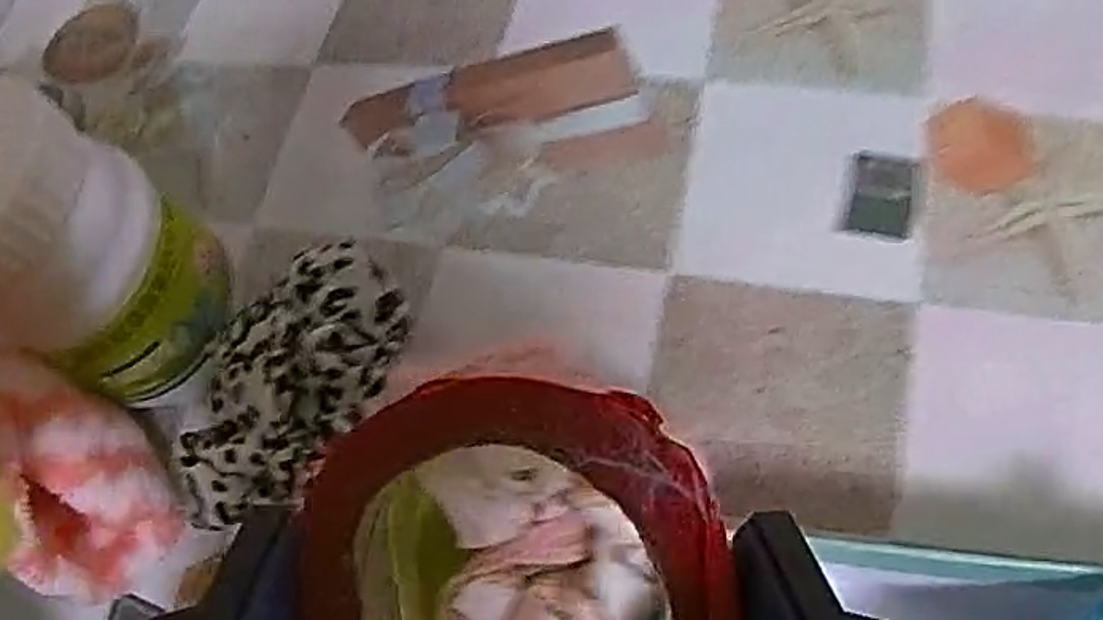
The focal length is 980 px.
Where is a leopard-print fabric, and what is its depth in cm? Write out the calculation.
Location: (310, 352)
Opposite edges: (193, 501), (378, 264)
Span in pixels = √((378 − 193)² + (501 − 264)²) = 301 px
True span ≈ 7.8 cm
Depth = focal length × true span ÷ span in pixels = 980 × 7.8 ÷ 301 = 25.4 cm
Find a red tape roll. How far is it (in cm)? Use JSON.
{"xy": [611, 437], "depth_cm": 10.8}
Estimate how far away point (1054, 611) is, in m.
0.175
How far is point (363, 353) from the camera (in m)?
0.238
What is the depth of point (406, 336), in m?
0.247
